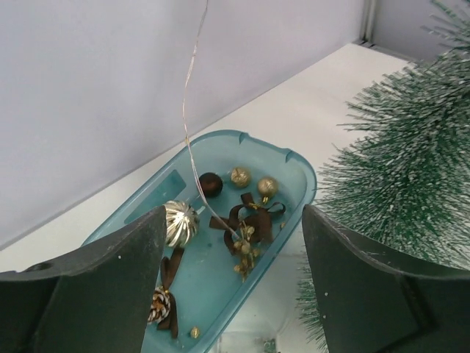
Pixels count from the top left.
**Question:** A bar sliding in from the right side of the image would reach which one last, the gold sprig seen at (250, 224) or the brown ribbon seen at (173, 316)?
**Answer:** the brown ribbon

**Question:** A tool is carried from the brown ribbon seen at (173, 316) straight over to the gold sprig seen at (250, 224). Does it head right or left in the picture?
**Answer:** right

